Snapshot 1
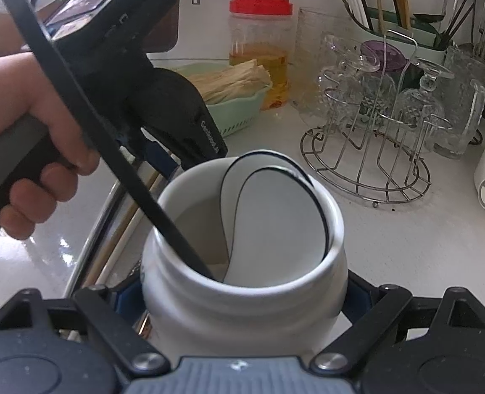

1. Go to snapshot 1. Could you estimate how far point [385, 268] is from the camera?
The camera sees point [385, 268] at a depth of 23.8 cm.
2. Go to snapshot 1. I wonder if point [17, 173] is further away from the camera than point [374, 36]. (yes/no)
No
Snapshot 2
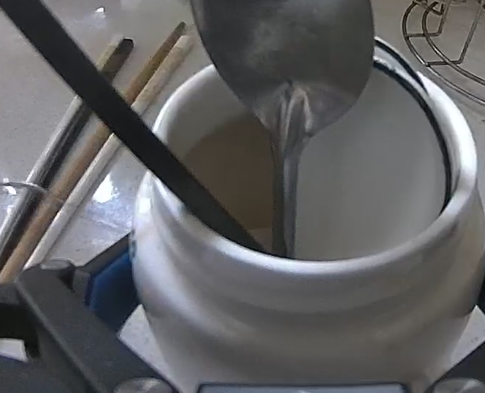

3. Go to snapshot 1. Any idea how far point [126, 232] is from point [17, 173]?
As the crow flies, point [126, 232] to point [17, 173] is 13.9 cm.
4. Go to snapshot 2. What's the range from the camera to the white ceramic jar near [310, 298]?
Relative to the camera, the white ceramic jar near [310, 298] sits at a depth of 8.1 cm.
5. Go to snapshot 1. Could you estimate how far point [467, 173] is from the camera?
Looking through the camera, point [467, 173] is about 36.0 cm away.
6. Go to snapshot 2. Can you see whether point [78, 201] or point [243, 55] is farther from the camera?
Between point [78, 201] and point [243, 55], the more distant from the lens is point [78, 201].
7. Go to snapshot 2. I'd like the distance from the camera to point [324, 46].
Along the camera's viewing axis, point [324, 46] is 8.9 cm out.
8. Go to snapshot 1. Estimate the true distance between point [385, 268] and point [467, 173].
The segment joining point [385, 268] and point [467, 173] has a length of 25.3 cm.
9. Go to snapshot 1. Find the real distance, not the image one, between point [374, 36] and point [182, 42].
From point [374, 36] to point [182, 42] it is 31.1 cm.
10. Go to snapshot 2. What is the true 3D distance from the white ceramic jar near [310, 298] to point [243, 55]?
The distance of the white ceramic jar near [310, 298] from point [243, 55] is about 4.3 cm.
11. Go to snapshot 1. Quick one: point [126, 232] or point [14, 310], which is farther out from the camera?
Comparing how far point [14, 310] and point [126, 232] are from the camera, the farther is point [126, 232].
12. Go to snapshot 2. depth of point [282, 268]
Point [282, 268] sits 8.0 cm from the camera.
